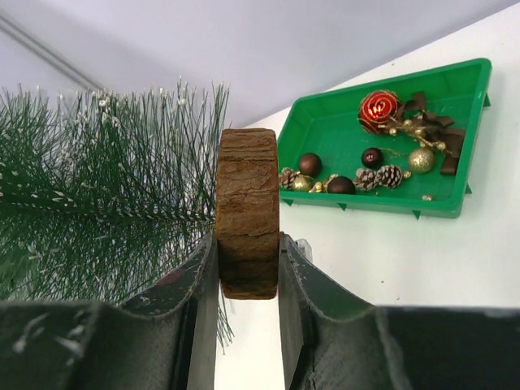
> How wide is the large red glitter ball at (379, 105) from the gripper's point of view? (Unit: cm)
5.6cm wide.
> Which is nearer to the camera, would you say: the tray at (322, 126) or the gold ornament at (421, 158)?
The gold ornament is in front.
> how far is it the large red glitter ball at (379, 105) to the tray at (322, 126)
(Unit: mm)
Roughly 182mm.
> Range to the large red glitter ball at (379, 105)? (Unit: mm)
533mm or so.
